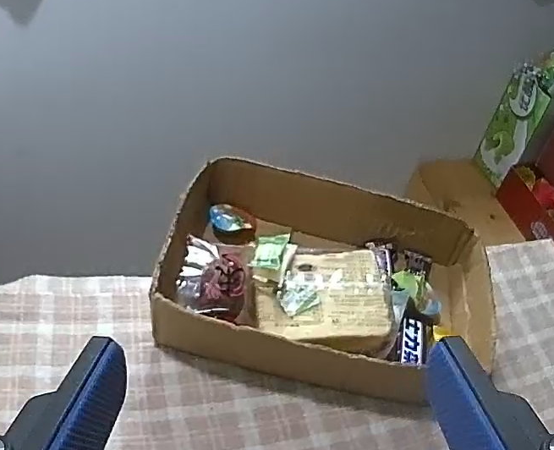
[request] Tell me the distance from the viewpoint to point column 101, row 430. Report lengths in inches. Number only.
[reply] 3.9
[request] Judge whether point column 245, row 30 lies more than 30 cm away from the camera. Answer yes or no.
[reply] Yes.
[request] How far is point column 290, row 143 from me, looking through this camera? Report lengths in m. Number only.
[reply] 0.917
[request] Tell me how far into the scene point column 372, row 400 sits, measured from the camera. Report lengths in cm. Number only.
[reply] 38.9
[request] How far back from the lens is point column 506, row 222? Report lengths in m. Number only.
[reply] 0.965
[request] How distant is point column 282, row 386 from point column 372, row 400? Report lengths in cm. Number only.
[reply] 7.2
